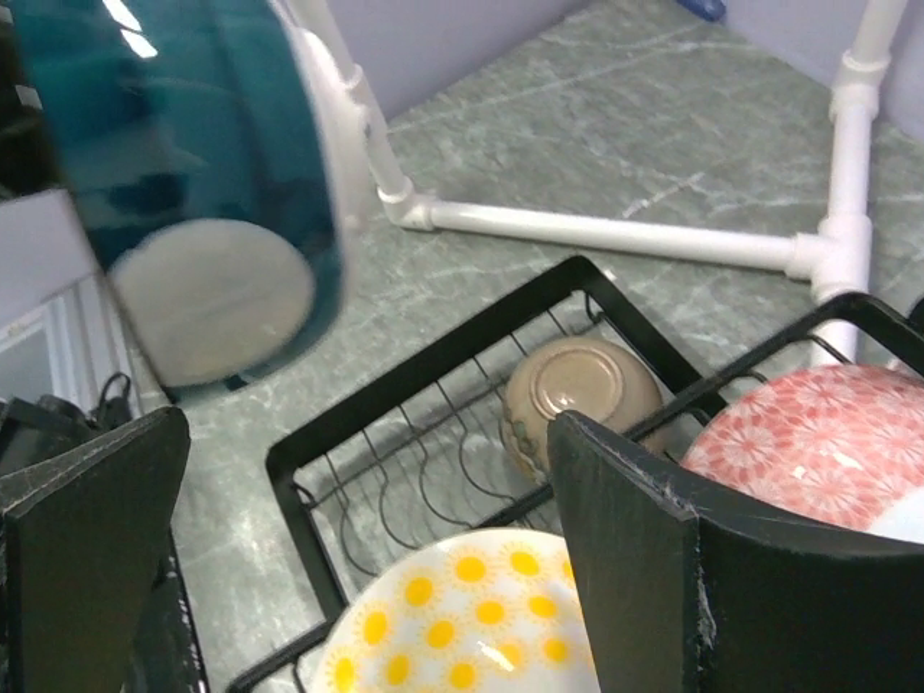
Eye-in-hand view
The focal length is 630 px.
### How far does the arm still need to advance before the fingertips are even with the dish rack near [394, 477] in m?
0.160 m

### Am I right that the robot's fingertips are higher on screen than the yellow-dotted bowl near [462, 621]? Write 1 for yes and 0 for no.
1

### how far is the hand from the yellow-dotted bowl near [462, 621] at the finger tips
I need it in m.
0.064 m

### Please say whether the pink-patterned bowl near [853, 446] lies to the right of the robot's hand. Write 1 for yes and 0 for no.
1

